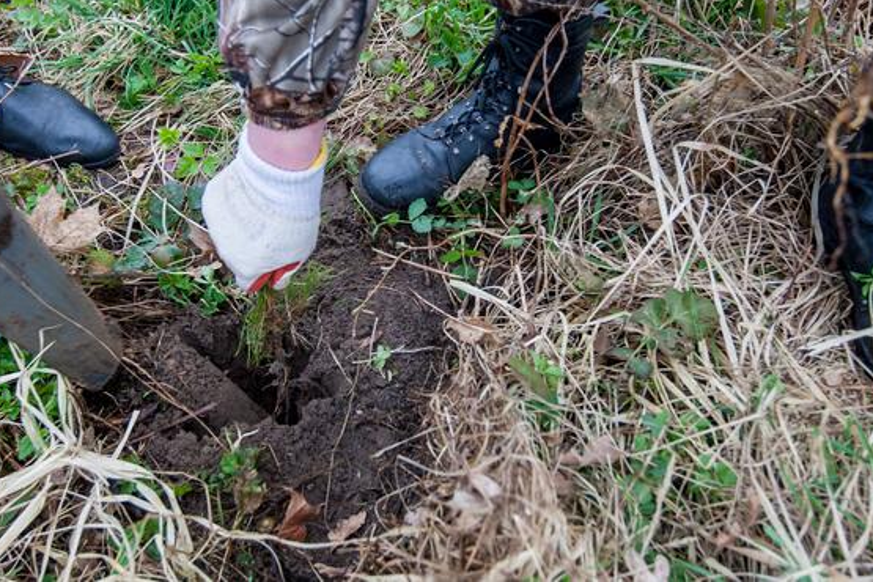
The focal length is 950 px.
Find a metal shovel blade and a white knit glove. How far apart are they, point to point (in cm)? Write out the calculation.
Metal shovel blade: pixel (27, 301), depth ~ 73.8 cm
White knit glove: pixel (263, 217), depth ~ 72.6 cm
Difference across the image ~ 19.5 cm
Depth difference = 73.8 - 72.6 = 1.2 cm
Distance = sqrt(difference across the image**2 + depth difference**2) = sqrt(19.5**2 + 1.2**2) = 19.5 cm
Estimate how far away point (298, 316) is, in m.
0.88
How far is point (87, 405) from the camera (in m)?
0.83
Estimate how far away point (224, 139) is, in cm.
107.5
